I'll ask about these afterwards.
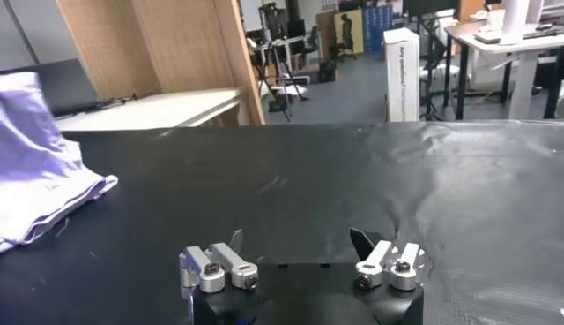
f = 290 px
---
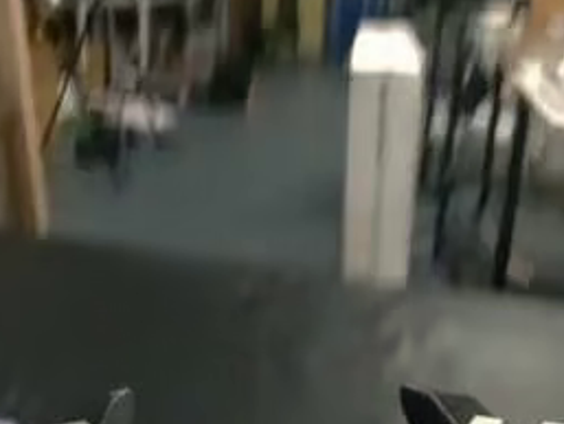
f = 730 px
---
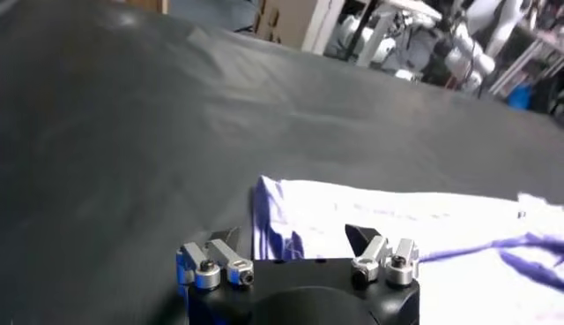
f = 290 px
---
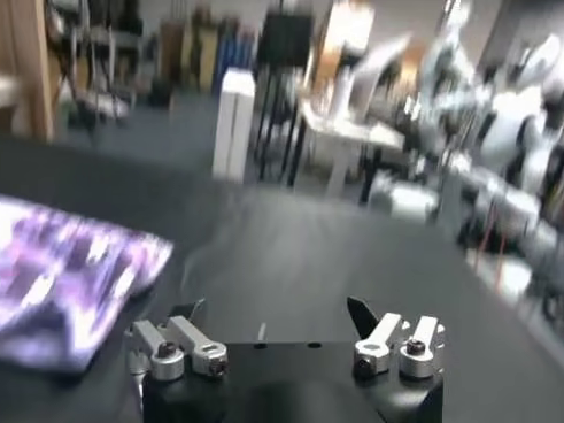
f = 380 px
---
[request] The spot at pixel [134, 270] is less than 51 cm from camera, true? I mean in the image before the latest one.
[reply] Yes.
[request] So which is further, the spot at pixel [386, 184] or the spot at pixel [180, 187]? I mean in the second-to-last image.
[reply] The spot at pixel [386, 184], it's more distant.
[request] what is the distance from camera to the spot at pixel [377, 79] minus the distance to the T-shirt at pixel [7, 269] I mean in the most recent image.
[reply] by 204.6 cm
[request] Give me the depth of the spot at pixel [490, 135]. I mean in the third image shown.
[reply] About 59.1 cm from the camera.
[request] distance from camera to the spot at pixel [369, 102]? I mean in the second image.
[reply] 120.3 cm.
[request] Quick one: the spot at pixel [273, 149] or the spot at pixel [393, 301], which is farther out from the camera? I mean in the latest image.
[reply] The more distant is the spot at pixel [273, 149].
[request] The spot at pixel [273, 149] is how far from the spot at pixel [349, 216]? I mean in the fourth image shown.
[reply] The distance is about 335.5 cm.
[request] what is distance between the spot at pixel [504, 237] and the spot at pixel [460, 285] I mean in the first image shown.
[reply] Approximately 8.0 cm.
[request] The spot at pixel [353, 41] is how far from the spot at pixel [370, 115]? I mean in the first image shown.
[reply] 340.0 cm
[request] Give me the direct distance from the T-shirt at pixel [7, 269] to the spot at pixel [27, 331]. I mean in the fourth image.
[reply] Roughly 6.6 cm.
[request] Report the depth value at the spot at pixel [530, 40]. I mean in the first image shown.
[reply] Close to 105.9 cm.
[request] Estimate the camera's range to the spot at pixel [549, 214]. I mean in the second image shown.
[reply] The camera is 322.2 cm from the spot at pixel [549, 214].
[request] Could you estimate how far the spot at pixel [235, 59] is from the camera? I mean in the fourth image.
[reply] Around 656.8 cm.
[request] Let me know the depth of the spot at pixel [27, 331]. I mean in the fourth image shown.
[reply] The camera is 28.1 cm from the spot at pixel [27, 331].
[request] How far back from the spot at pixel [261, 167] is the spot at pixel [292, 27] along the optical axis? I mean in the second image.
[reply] Close to 274.2 cm.
